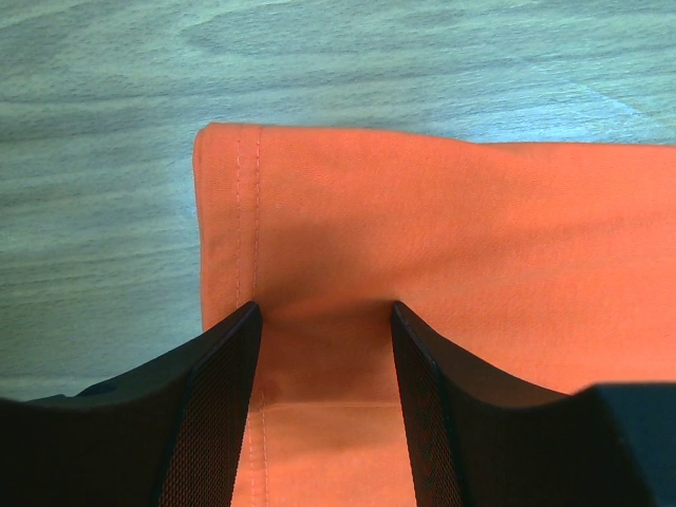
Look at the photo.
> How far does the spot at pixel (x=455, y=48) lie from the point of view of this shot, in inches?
5.2 in
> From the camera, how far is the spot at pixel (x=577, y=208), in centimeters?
13.8 cm
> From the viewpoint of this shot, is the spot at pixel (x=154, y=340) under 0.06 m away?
no
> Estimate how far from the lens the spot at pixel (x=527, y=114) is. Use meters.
0.137 m
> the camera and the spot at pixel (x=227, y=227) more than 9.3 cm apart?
yes
